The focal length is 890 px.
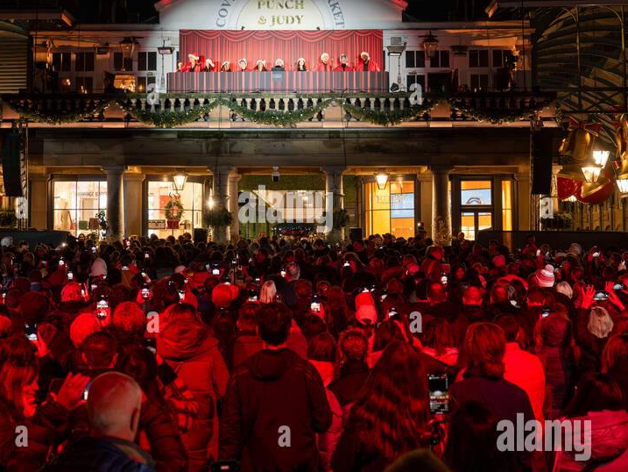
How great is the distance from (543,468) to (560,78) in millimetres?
41898

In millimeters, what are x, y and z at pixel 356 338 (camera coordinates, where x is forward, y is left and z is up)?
(6276, -296, -722)

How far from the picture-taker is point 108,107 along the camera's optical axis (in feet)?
90.9

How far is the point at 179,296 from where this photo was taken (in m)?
9.80

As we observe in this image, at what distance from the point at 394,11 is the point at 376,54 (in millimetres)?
1759

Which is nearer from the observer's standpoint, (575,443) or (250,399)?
(575,443)

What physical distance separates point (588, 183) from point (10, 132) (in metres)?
17.0

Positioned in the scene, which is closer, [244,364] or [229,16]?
[244,364]

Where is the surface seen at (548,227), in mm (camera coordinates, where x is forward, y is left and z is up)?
(27173, -7114, 249)

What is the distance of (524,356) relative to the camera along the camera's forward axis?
634 centimetres

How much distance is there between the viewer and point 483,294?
10945 millimetres

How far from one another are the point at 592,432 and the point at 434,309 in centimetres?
511

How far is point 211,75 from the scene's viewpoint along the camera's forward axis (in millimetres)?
30243

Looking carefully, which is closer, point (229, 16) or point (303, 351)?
point (303, 351)

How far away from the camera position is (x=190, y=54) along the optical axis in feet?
102

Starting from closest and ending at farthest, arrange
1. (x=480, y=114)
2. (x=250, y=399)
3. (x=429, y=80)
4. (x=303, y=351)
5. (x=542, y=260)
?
(x=250, y=399) < (x=303, y=351) < (x=542, y=260) < (x=480, y=114) < (x=429, y=80)

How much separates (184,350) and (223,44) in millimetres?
26437

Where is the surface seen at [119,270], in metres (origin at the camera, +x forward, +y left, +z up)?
(13.40, 2.96, -0.53)

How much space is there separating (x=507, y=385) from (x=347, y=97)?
73.5 feet

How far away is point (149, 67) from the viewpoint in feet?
102

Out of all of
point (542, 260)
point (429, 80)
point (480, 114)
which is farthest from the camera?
point (429, 80)

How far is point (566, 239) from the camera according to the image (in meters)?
23.8

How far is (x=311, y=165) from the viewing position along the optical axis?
1146 inches
